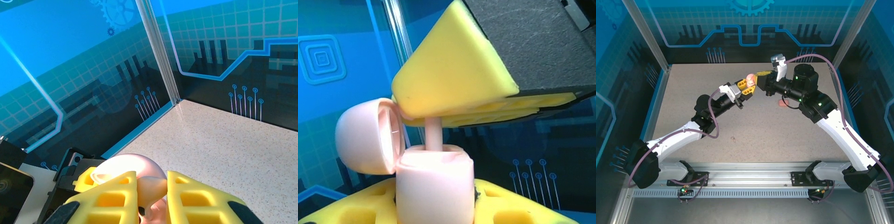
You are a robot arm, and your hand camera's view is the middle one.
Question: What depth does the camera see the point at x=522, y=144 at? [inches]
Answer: 28.7

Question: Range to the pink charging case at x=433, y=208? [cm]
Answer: 6.2

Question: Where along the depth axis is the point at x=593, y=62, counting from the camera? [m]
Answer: 0.082

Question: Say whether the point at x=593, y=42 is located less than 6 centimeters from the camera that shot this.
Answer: no

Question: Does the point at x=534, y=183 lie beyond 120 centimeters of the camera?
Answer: no

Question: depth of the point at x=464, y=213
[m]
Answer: 0.065

